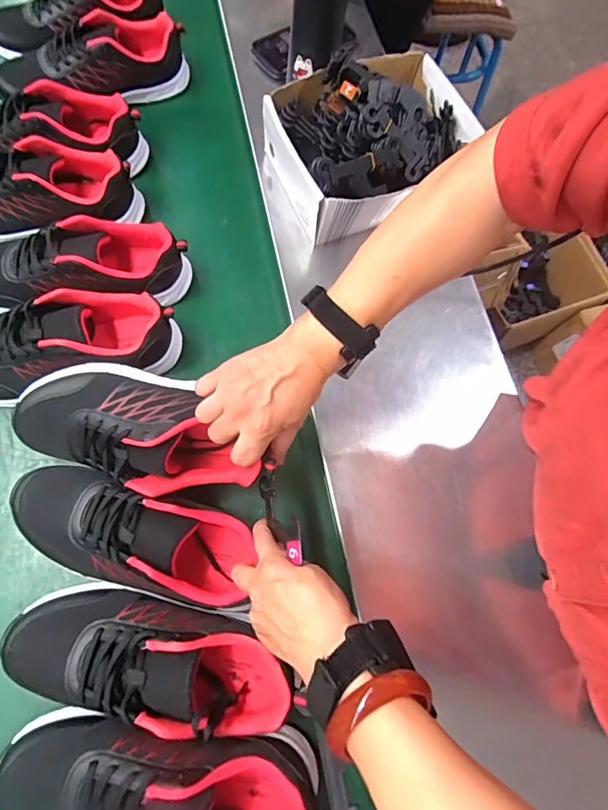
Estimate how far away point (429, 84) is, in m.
0.526
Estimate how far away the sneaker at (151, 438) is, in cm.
45.0
